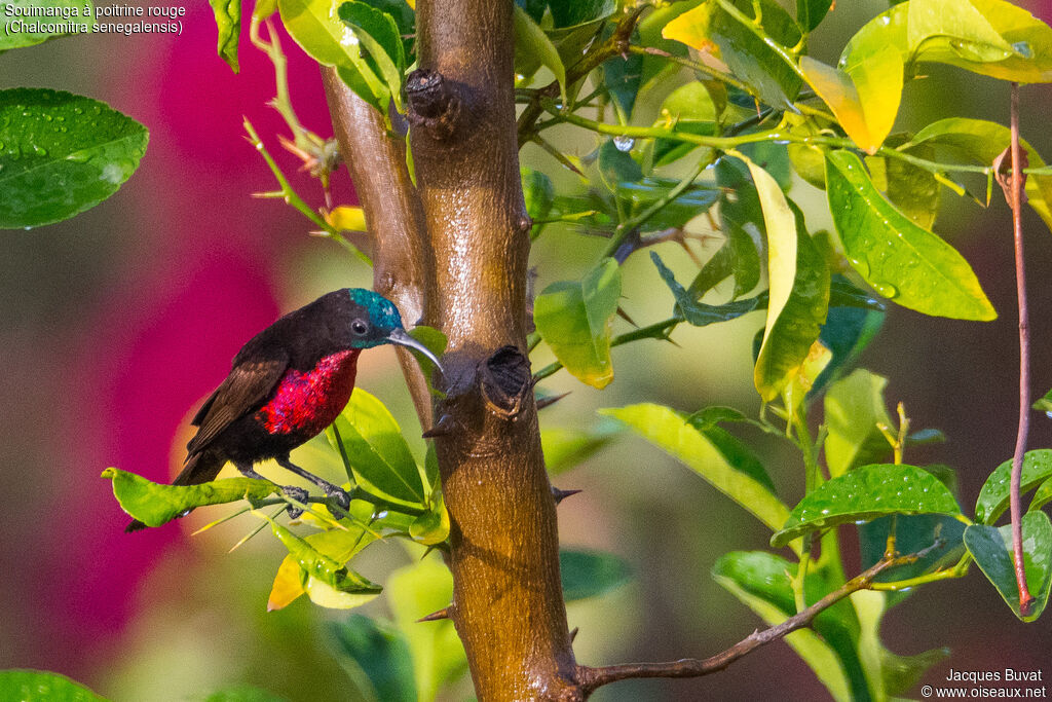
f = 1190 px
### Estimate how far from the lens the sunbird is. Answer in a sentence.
Looking through the camera, the sunbird is about 40.2 cm away.

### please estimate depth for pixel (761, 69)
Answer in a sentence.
Pixel (761, 69) is at a depth of 35.1 cm.

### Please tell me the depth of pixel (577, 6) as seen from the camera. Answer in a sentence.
Pixel (577, 6) lies at roughly 38.1 cm from the camera.

